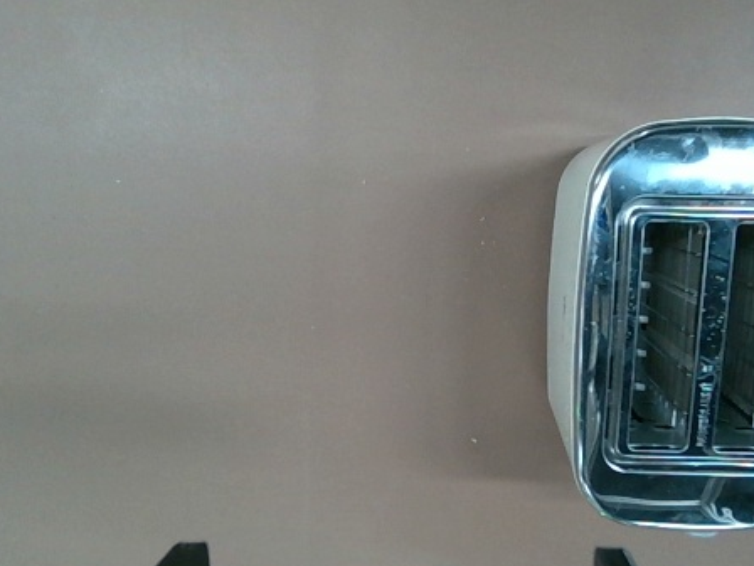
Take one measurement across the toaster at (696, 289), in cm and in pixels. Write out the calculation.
True size ≈ 24.5 cm
Endpoints: (677, 528), (711, 118)
Apparent size = √((711 − 677)² + (528 − 118)²) = 411 px
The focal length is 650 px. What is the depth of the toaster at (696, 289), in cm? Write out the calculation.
Distance = focal length × true size / apparent size = 650 × 24.5 / 411 = 38.7 cm
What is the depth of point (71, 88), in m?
0.546
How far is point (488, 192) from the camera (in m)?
0.548
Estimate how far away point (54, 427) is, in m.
0.603
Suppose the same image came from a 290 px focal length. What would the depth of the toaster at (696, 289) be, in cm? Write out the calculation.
Distance = focal length × true size / apparent size = 290 × 24.5 / 411 = 17.3 cm
